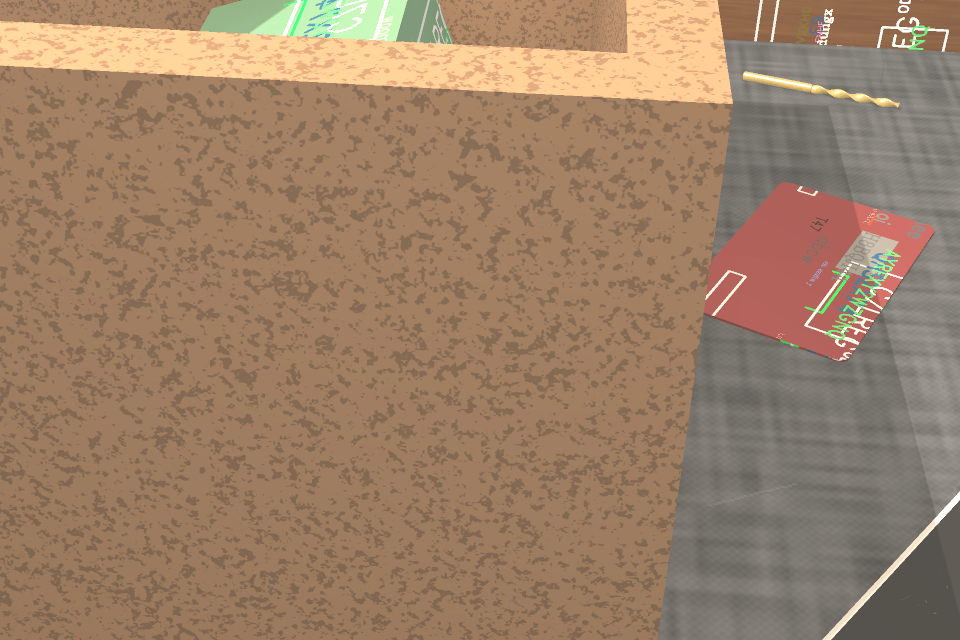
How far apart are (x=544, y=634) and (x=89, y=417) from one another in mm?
79

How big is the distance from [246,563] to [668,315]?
0.080 meters

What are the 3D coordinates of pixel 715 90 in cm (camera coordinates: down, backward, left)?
(-2.8, -17.1, -2.8)

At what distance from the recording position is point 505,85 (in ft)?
0.562

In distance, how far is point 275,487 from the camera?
0.693 feet

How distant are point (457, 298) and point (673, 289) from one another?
28mm

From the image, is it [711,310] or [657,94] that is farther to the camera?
[711,310]

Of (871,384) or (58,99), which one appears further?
(871,384)

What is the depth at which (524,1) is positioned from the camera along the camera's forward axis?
426mm

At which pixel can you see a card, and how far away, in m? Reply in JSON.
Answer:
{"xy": [812, 270], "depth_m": 0.443}

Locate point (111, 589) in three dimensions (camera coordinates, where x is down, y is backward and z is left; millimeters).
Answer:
(43, -227, 59)

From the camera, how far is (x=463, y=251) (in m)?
0.184

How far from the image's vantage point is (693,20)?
187 millimetres

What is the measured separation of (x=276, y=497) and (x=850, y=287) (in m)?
0.268

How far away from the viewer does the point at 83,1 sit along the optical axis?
43.7 centimetres

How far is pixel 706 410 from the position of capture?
388mm

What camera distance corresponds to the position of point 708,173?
0.572ft

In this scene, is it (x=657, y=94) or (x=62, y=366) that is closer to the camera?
(x=657, y=94)
